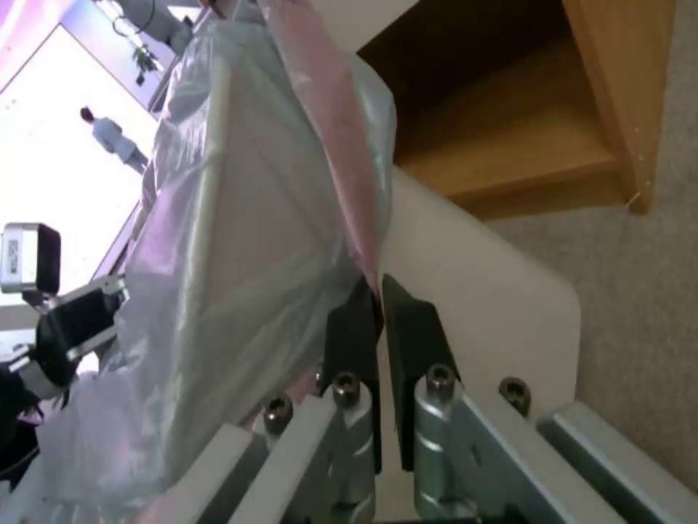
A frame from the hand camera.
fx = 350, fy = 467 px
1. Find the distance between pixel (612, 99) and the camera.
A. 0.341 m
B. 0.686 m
A
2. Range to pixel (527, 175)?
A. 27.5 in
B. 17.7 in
B
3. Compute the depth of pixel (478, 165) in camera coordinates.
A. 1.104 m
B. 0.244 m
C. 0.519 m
C
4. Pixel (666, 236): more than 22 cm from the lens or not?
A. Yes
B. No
A
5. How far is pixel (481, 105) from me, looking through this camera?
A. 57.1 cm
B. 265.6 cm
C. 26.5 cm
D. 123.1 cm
A
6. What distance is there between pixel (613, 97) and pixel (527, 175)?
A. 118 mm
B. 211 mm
A
